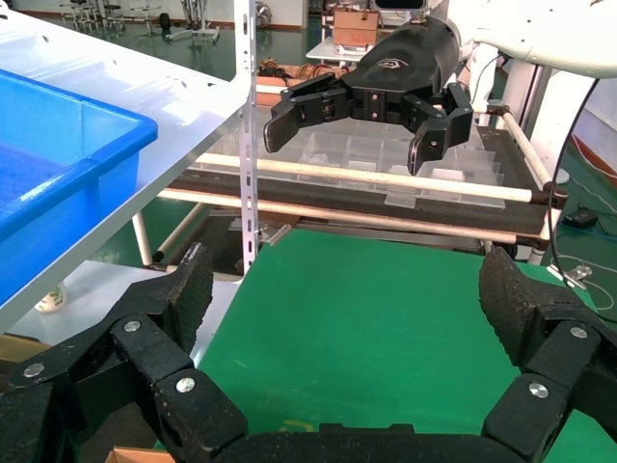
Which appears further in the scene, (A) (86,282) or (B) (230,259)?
(B) (230,259)

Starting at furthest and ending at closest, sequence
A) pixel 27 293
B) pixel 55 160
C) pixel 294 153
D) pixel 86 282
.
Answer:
pixel 294 153
pixel 86 282
pixel 55 160
pixel 27 293

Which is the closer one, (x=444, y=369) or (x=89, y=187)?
(x=89, y=187)

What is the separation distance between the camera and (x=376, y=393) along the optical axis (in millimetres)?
530

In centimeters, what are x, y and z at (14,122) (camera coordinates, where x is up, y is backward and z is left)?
(9.7, -38.7, 26.4)

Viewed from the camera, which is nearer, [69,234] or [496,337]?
[69,234]

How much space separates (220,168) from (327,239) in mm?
428

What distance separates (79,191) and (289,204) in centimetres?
72.1

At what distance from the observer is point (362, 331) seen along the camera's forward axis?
0.618 metres

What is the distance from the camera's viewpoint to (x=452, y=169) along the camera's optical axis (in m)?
1.027

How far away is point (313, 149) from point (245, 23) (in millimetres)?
583

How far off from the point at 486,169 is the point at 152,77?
80.2 centimetres

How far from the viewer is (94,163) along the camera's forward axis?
1.007 feet

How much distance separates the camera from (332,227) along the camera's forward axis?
41.79 inches

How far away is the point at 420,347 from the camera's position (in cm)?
59.5

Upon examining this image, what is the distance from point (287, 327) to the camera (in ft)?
2.039

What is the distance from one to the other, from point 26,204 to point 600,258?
2.399m

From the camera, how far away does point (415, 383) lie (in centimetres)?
54.5

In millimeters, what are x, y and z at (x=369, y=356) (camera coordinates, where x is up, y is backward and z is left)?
(-174, -579, -86)

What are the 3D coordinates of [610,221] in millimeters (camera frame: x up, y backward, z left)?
(58, -2313, -1732)

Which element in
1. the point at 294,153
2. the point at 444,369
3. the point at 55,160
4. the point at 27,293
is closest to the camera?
the point at 27,293

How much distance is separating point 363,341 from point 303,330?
0.090 metres

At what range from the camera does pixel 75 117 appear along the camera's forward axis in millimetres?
369
